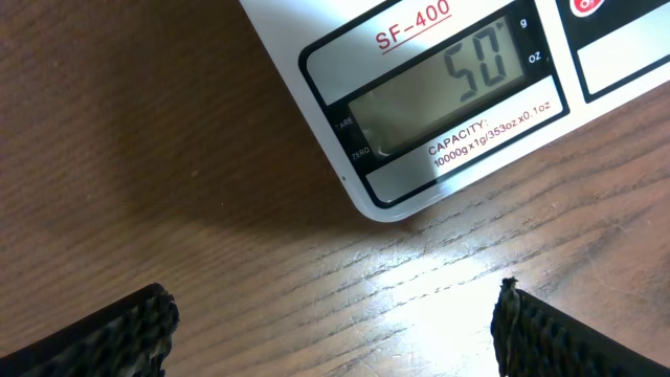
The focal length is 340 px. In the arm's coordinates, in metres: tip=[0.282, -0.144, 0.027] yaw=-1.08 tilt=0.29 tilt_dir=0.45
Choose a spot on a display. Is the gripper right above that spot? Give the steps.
Display: pixel (473, 71)
Going straight down, the gripper lands at: (332, 258)
Gap right in the picture ≈ 0.043 m
Gap up in the picture ≈ 0.068 m
Picture right, in the arm's axes = (cos(yaw), sin(yaw)) = (cos(-1.08), sin(-1.08)) = (0.471, -0.882)
Picture up, in the arm's axes = (-sin(yaw), cos(yaw)) = (0.882, 0.471)
Move = gap right × picture right + gap up × picture up = 0.043 × (0.471, -0.882) + 0.068 × (0.882, 0.471) = (0.080, -0.006) m
Target = tip + move = (0.282, -0.144) + (0.080, -0.006) = (0.362, -0.150) m
Length of the move = √(0.080² + (-0.006)²) = 0.080 m
Lined up (within 0.02 m)? 0.080 ≥ 0.02, so no
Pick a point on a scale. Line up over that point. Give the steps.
Scale: pixel (438, 85)
Going straight down, the gripper lands at: (332, 258)
Gap right in the picture ≈ 0.032 m
Gap up in the picture ≈ 0.064 m
Picture right, in the arm's axes = (cos(yaw), sin(yaw)) = (cos(-1.08), sin(-1.08)) = (0.471, -0.882)
Picture up, in the arm's axes = (-sin(yaw), cos(yaw)) = (0.882, 0.471)
Move = gap right × picture right + gap up × picture up = 0.032 × (0.471, -0.882) + 0.064 × (0.882, 0.471) = (0.072, 0.002) m
Target = tip + move = (0.282, -0.144) + (0.072, 0.002) = (0.354, -0.142) m
Length of the move = √(0.072² + 0.002²) = 0.072 m
Lined up before the move (within 0.02 m)? 0.072 ≥ 0.02, so no
